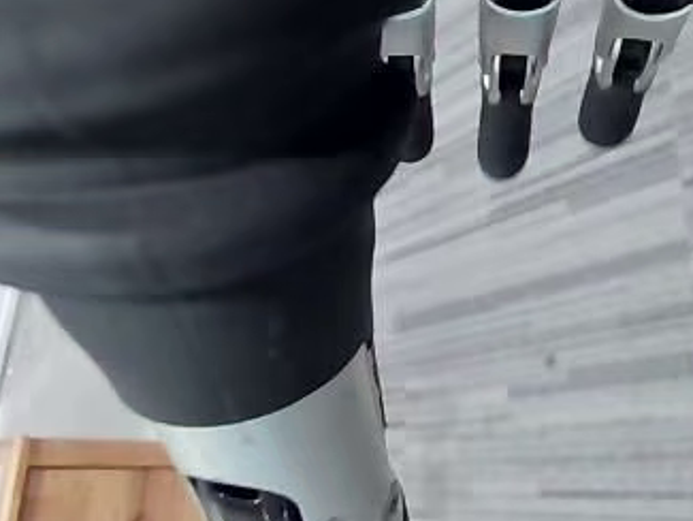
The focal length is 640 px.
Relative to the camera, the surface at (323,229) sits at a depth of 2.6 in.
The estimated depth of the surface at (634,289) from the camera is 26.5 in.
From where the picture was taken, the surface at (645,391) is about 25.0 in away.
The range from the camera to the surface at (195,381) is 3.0 in.
